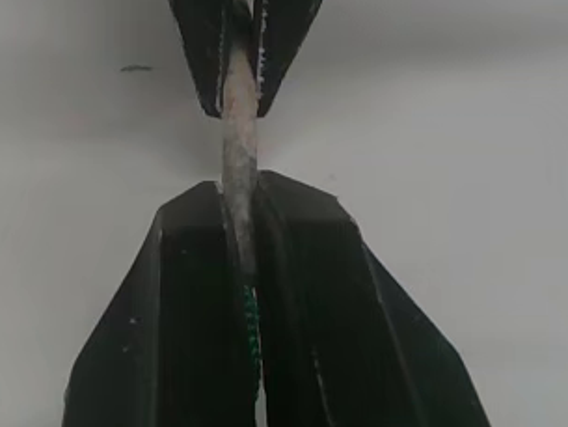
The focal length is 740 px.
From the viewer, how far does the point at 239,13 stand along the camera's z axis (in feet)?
0.35

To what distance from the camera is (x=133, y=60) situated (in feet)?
0.44

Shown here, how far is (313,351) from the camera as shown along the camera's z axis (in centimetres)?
6.6

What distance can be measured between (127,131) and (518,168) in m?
0.07

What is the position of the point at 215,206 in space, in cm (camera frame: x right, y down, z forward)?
(-0.8, -0.1, 8.4)

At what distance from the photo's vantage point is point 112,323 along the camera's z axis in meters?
0.07

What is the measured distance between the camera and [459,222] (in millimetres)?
126

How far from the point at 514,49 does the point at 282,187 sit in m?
0.07

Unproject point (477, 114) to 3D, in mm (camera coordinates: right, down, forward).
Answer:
(34, -18, 136)

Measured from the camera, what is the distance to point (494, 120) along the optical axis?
0.14m

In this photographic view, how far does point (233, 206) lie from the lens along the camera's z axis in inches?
3.67

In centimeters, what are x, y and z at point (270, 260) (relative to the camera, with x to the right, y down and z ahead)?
(-0.2, 0.5, 8.0)

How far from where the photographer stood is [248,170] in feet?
0.32

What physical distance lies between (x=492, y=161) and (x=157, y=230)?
0.07 meters

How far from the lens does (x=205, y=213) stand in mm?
82

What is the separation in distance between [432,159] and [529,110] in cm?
2.2

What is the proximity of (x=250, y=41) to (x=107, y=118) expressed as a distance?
0.04m

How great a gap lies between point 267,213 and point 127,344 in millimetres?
24
